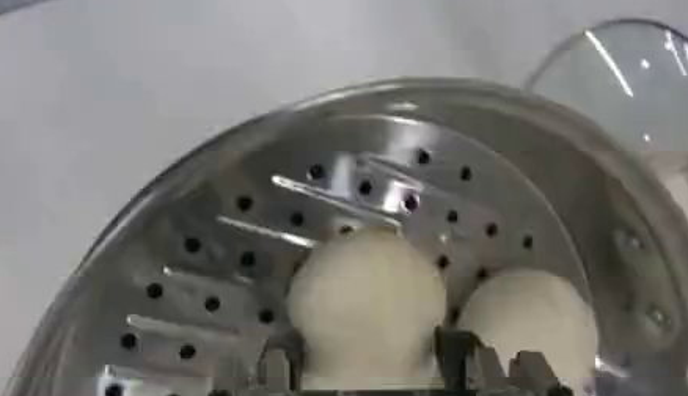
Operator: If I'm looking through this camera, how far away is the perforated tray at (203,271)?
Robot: Approx. 8.6 inches
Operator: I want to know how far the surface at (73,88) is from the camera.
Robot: Approx. 13.2 inches
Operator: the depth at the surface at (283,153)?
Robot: Approx. 8.8 inches
